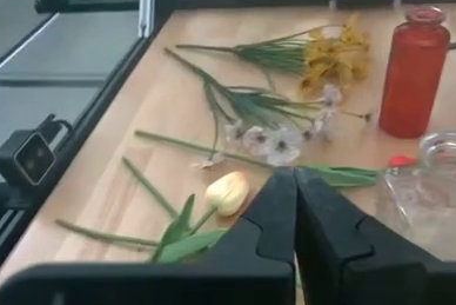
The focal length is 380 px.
If the green flower stem @ (158,196) gets towed away from the middle of the image, which side goes first, right or left?
[A] left [B] right
[A]

Rejecting the object shown lower in the frame, which of the green flower stem @ (158,196) or the green leaf @ (179,249) would be chosen?
[A] the green leaf [B] the green flower stem
[B]

